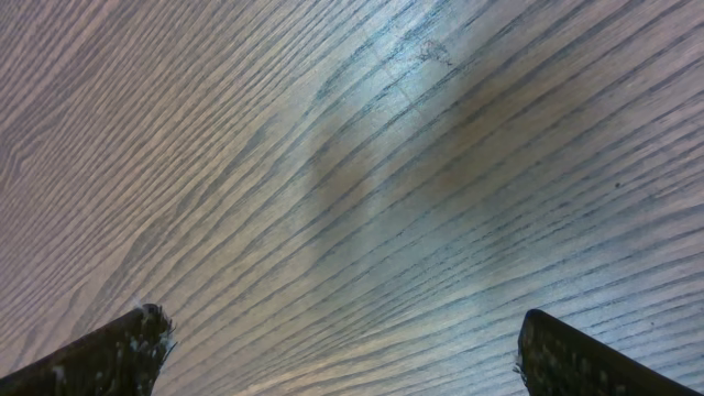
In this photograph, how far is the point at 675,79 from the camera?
0.409ft

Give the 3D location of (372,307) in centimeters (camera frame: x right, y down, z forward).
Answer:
(1.2, 5.8, 18.7)

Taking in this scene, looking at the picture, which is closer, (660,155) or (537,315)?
(537,315)

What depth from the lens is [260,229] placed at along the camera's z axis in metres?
0.19

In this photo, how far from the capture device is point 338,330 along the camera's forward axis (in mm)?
197

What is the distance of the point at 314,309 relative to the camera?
19.7 cm

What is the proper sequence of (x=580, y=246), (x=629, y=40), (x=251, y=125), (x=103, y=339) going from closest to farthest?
(x=103, y=339)
(x=629, y=40)
(x=580, y=246)
(x=251, y=125)

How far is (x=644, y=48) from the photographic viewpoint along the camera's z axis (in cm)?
12.5

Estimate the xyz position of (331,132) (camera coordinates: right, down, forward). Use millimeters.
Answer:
(-8, -29, 164)

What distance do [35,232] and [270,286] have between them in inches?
6.85

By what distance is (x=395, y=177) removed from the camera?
0.533 ft

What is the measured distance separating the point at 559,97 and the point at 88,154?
0.24 metres

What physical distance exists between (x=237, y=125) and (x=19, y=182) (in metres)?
0.17

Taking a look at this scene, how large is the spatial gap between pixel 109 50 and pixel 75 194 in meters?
0.10

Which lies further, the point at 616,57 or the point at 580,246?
the point at 580,246

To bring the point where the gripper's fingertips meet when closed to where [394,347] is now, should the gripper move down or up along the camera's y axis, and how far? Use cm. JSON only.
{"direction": "down", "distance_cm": 4.6}

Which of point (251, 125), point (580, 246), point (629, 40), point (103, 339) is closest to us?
point (103, 339)

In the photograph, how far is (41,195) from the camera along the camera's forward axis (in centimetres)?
22.7

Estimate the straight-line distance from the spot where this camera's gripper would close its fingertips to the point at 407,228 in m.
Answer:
0.08

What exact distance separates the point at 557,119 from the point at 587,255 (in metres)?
0.06

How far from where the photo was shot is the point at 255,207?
7.35 inches

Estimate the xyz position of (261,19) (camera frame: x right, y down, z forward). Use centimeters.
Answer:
(-3.9, -7.8, 15.6)

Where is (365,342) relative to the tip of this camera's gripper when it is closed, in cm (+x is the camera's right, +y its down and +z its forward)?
(0.9, 4.5, 10.0)

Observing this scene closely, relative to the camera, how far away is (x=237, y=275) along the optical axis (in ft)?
0.67

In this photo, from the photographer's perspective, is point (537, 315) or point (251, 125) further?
point (251, 125)

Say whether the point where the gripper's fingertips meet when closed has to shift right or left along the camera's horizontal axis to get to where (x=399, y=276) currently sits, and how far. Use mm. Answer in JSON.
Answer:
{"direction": "right", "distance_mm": 26}

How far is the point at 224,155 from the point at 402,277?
109 mm
